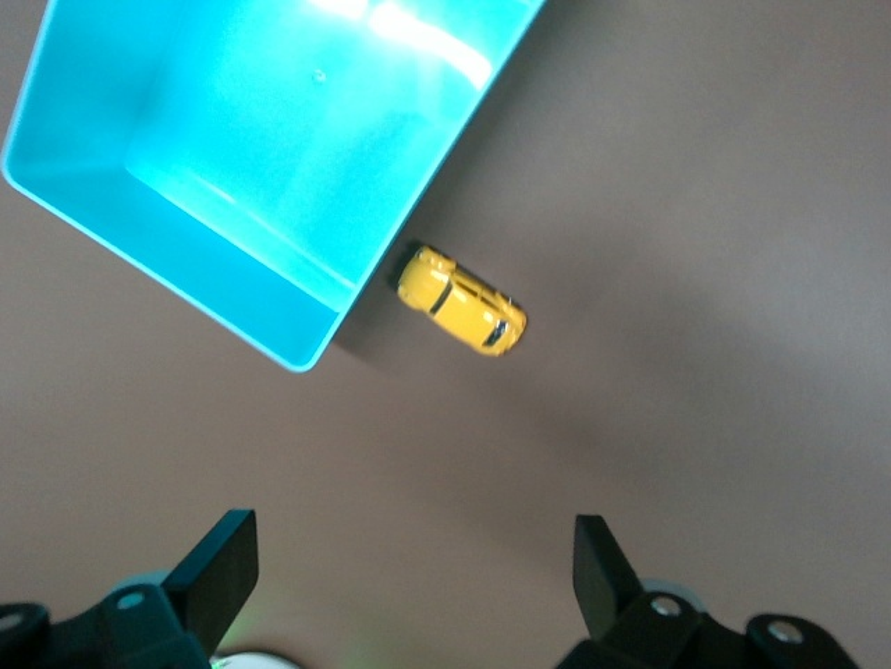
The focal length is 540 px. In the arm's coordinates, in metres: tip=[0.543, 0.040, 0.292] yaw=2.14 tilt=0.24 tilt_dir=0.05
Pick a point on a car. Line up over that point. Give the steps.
Car: at (481, 317)
Spot straight below the gripper: (477, 321)
Error right in the image ≈ 0.004 m
Error up in the image ≈ 0.004 m
Image right, in the arm's axes = (cos(yaw), sin(yaw)) = (cos(2.14), sin(2.14)) = (-0.539, 0.842)
Image up, in the arm's axes = (-sin(yaw), cos(yaw)) = (-0.842, -0.539)
Move = error right × image right + error up × image up = 0.004 × (-0.539, 0.842) + 0.004 × (-0.842, -0.539) = (-0.006, 0.001) m
Goal = tip + move = (0.543, 0.040) + (-0.006, 0.001) = (0.537, 0.041) m
Distance to move = √((-0.006)² + 0.001²) = 0.006 m
Already lined up (within 0.02 m)? 0.006 < 0.02, so yes
